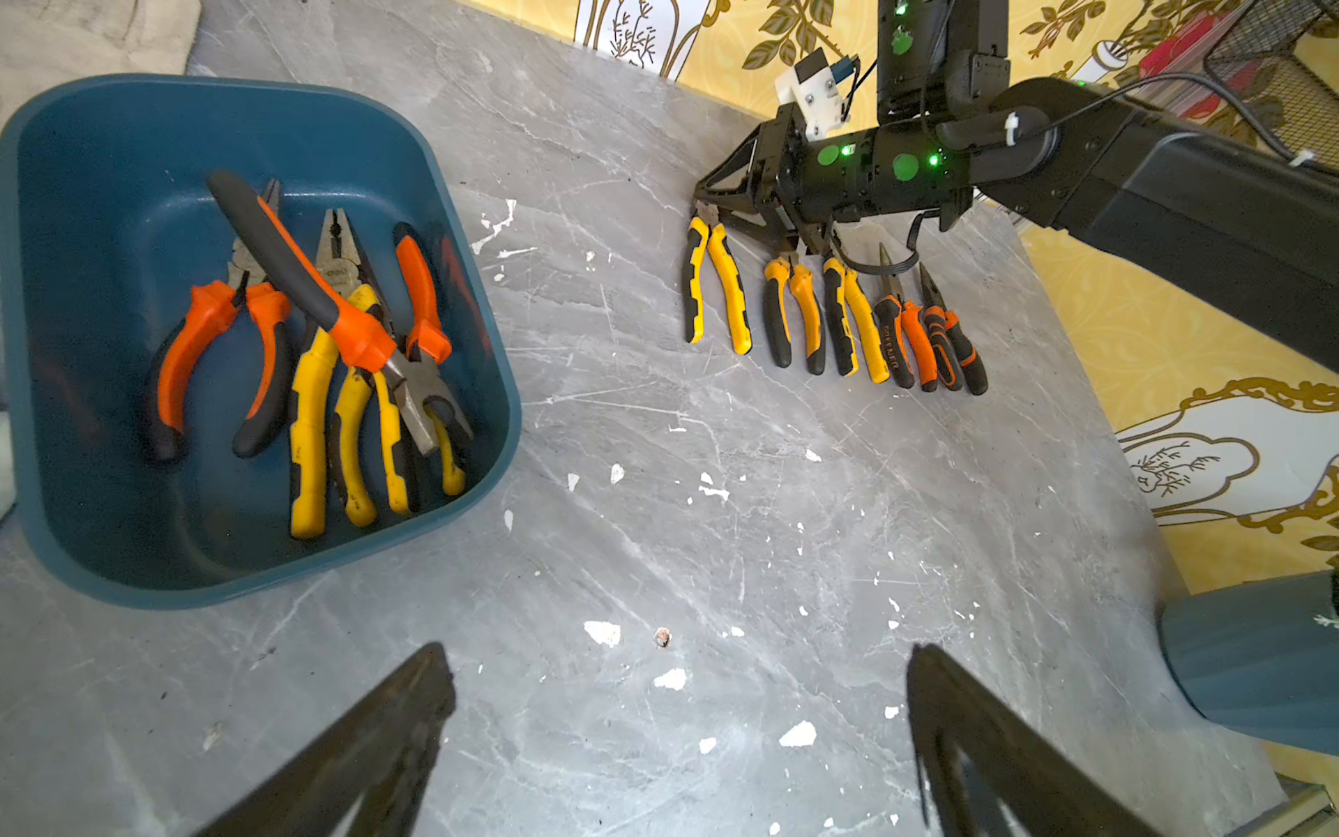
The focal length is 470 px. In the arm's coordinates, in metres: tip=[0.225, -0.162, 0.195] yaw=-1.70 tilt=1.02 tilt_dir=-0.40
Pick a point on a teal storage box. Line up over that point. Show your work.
Teal storage box: pixel (216, 94)
Going straight down, the gripper lands at: (531, 671)
Gap right in the image ≈ -0.203 m
Gap up in the image ≈ 0.247 m
Image right, in the arm's axes = (cos(yaw), sin(yaw)) = (cos(-1.70), sin(-1.70)) = (-0.129, -0.992)
Image up, in the arm's axes = (-sin(yaw), cos(yaw)) = (0.992, -0.129)
Move = gap right × image right + gap up × image up = -0.203 × (-0.129, -0.992) + 0.247 × (0.992, -0.129) = (0.271, 0.170) m
New position = tip + move = (0.225, -0.162) + (0.271, 0.170) = (0.496, 0.008) m
Length of the move = √(0.271² + 0.170²) = 0.320 m
Lined up before moving (within 0.02 m)? 0.320 ≥ 0.02, so no
